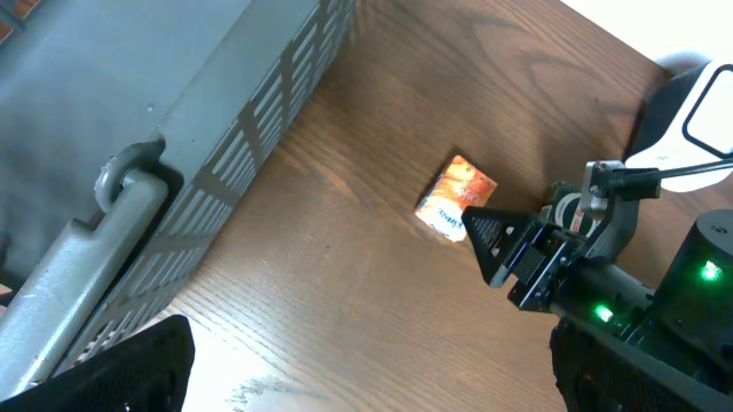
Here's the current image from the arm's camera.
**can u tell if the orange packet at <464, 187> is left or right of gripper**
Right

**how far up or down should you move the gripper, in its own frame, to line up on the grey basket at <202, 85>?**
Up: 1.9 inches

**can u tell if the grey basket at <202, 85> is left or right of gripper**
Left

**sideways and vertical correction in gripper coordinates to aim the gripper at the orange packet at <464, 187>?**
Right: 3.8 inches, down: 2.9 inches

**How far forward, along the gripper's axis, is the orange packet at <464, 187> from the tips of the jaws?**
About 10.8 inches

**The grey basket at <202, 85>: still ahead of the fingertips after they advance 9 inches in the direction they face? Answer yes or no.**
No

